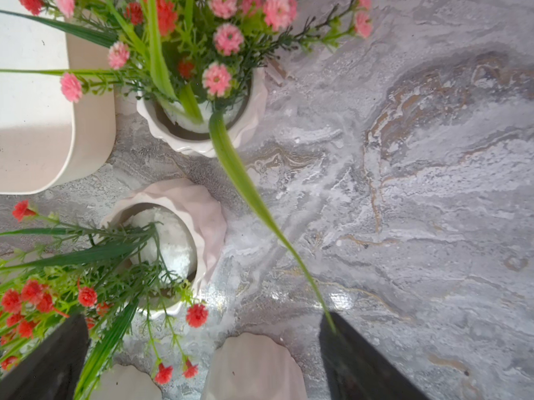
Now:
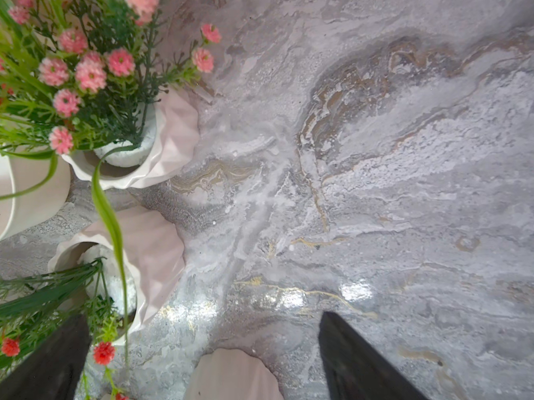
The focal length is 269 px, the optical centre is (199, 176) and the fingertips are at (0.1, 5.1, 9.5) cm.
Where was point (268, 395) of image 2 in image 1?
[298, 383]
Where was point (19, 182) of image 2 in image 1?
[79, 129]
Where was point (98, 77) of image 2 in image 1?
[285, 15]
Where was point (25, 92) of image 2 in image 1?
[183, 19]
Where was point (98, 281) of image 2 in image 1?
[148, 247]
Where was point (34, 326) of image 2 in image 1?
[102, 280]
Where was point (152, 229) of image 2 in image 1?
[204, 202]
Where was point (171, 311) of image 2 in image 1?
[202, 289]
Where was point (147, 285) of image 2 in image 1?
[206, 257]
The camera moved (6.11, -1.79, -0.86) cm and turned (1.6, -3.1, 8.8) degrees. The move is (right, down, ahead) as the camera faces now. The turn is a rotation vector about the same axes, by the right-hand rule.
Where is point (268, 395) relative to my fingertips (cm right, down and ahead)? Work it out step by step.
In image 1: (298, 383)
Lens distortion: small
Without the rotation = (298, 383) rotated by (-1.6, 3.1, -8.8) degrees = (350, 381)
Shift in x = 350 - 268 = 82 px
Pixels from centre = 350 - 199 = 151 px
Depth = (focal length * move right - pixels from centre * move ahead) / shift = (269 * 6.11 - 151 * (-0.86)) / 82 = (1643.59 - (-129.86)) / 82 = 1773.45 / 82 = 21.6 cm
Right of the camera ≈ 5.5 cm
Down from the camera ≈ 16.4 cm
Offset = (right, down, depth) - fingertips = (5.5, 16.4, 21.6) - (0.1, 5.1, 9.5) = (5.4, 11.3, 12.1) cm
Would the fingertips close on that exact spot? no
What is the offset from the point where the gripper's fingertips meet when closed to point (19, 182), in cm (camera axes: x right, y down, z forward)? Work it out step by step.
In image 1: (79, 129)
Lens distortion: small
Without the rotation = (79, 129) rotated by (-1.6, 3.1, -8.8) degrees = (91, 155)
Shift in x = 91 - 19 = 72 px
Pixels from centre = 91 - 199 = -108 px
Depth = (focal length * move right - pixels from centre * move ahead) / shift = (269 * 6.11 - (-108) * (-0.86)) / 72 = (1643.59 - 92.88) / 72 = 1550.71 / 72 = 21.5 cm
Right of the camera = (x - centre x) * depth / focal length = (19 - 199) * 21.5 / 269 = -14.4 cm
Down from the camera = (y - centre y) * depth / focal length = (182 - 176) * 21.5 / 269 = 0.5 cm
Offset = (right, down, depth) - fingertips = (-14.4, 0.5, 21.5) - (0.1, 5.1, 9.5) = (-14.5, -4.6, 12.0) cm
Would the fingertips close on that exact spot? no
